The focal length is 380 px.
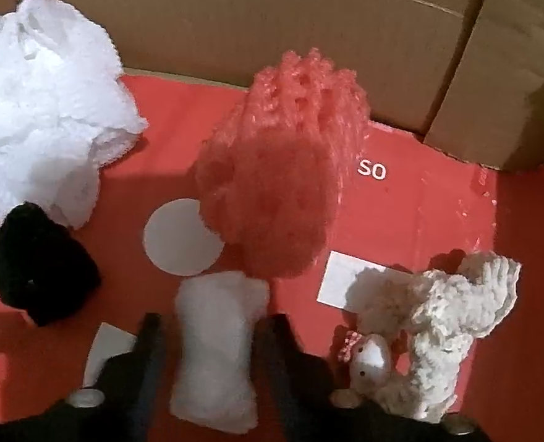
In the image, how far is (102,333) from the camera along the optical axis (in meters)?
0.126

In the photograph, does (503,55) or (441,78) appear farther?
(441,78)

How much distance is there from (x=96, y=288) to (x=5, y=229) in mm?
43

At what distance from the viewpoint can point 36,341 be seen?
4.85 inches

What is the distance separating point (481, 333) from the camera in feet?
0.348

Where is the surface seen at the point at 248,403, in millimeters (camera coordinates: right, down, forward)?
(-6, 55, 107)

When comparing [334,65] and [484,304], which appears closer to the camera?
[484,304]

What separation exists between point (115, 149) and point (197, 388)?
0.091 meters

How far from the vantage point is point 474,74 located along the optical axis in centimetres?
12.1

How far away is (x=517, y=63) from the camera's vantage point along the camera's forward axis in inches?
4.25

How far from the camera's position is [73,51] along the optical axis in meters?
0.114

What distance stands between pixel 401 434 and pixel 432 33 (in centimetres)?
12.2

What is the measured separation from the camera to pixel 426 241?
0.147m

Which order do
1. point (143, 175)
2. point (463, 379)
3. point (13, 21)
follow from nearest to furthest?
point (13, 21)
point (463, 379)
point (143, 175)

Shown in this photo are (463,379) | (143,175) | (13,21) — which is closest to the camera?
(13,21)

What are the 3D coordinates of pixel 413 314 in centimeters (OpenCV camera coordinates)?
(4.0, 2.6, 9.9)

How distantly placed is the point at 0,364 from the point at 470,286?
176mm

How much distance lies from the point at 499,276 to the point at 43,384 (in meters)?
0.167

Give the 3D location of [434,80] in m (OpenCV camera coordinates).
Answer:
(0.065, -0.054, 0.132)

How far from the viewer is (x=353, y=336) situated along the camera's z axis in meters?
0.124

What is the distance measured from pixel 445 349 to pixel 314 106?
0.076 metres

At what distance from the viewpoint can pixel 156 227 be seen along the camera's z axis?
14.5cm

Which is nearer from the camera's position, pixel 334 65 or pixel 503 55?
pixel 503 55
